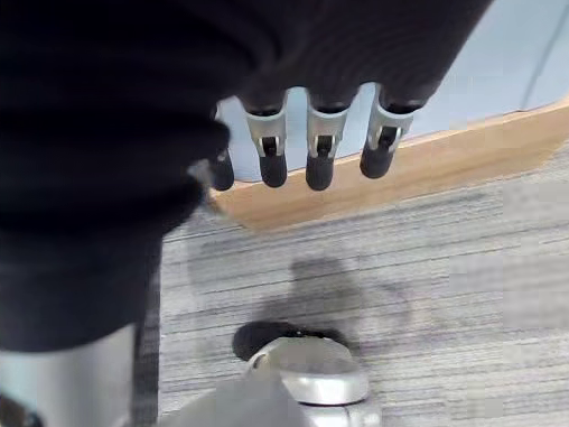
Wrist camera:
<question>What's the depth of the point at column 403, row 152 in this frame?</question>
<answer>0.47 m</answer>
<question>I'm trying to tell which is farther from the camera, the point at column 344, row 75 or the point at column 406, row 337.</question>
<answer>the point at column 406, row 337</answer>
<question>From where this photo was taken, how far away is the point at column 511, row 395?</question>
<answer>0.52 m</answer>
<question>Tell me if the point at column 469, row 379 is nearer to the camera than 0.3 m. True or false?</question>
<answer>false</answer>
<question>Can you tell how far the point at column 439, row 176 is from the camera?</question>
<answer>0.55 m</answer>
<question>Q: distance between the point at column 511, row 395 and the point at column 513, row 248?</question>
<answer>0.22 m</answer>
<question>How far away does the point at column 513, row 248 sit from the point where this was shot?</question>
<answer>0.58 m</answer>
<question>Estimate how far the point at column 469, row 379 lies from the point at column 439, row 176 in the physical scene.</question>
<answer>0.30 m</answer>
